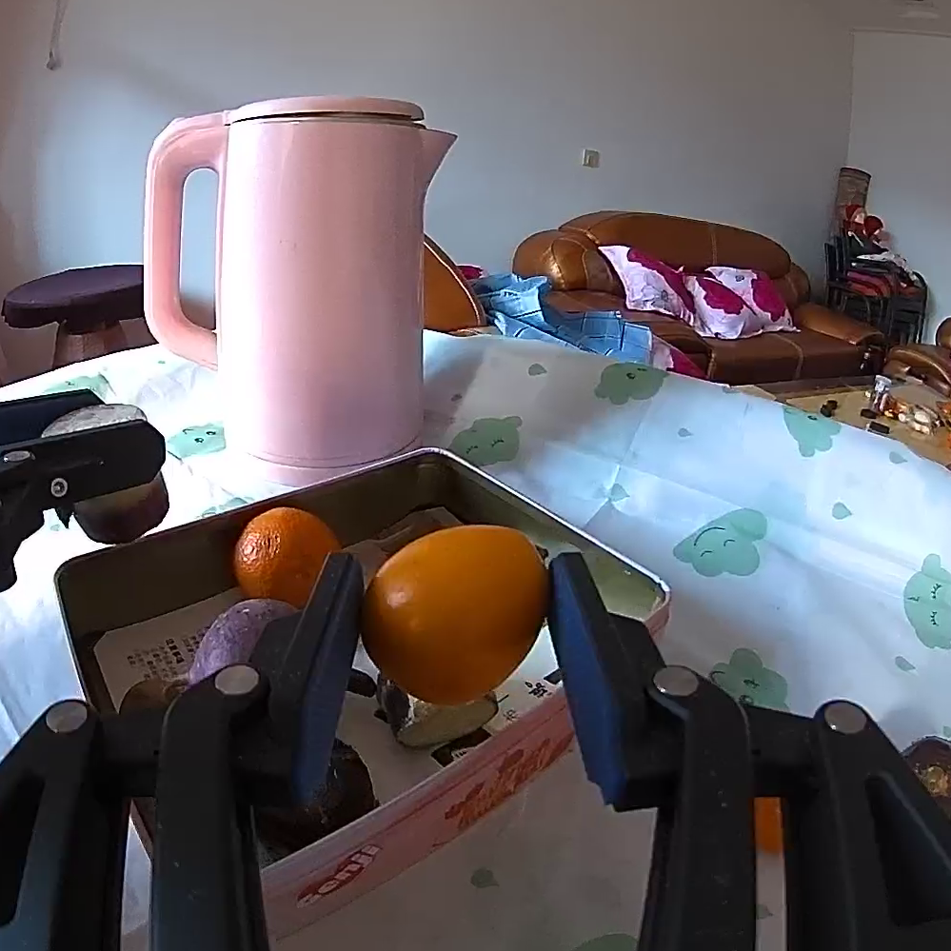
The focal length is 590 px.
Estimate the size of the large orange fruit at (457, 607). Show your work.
True span ≈ 4.0 cm
Edge pixels: (388, 677), (528, 537)
Span in pixels = √((528 − 388)² + (677 − 537)²) = 198 px
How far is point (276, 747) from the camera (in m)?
0.067
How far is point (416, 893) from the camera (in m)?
0.133
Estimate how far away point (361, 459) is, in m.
0.355
